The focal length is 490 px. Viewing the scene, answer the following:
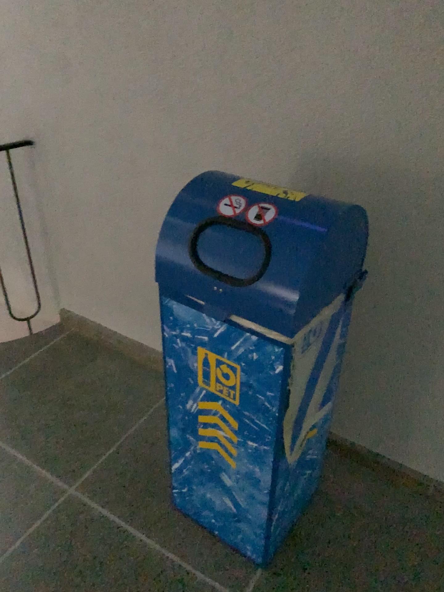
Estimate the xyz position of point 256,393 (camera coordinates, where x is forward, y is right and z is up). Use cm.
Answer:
(114, 8, -24)

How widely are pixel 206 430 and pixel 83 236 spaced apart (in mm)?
1162

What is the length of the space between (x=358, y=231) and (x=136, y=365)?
140cm

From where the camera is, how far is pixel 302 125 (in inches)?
54.0

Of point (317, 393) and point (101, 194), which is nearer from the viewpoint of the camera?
point (317, 393)

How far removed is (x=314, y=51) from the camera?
4.15 ft

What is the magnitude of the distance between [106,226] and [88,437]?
0.84 m

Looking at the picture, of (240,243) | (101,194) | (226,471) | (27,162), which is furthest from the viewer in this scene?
(27,162)

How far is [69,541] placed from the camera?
1.54 metres

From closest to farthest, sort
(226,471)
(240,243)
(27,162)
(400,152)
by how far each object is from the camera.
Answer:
(240,243), (400,152), (226,471), (27,162)

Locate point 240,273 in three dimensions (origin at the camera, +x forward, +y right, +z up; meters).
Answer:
(1.03, 0.04, 0.04)

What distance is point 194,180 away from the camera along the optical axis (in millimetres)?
1169

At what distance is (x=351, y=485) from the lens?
1715 mm

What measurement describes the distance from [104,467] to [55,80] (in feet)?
4.68

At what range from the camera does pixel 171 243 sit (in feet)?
3.65

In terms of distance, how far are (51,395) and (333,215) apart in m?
1.54

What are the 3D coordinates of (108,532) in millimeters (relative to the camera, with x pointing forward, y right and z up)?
(1565, -358, -771)

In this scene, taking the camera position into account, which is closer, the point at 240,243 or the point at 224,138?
the point at 240,243

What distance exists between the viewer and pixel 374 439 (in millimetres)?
1754

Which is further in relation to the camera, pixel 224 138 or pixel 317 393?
pixel 224 138

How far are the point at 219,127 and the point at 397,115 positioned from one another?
0.54 metres

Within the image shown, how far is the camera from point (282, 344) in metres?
1.03

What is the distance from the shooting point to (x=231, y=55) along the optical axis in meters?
1.39
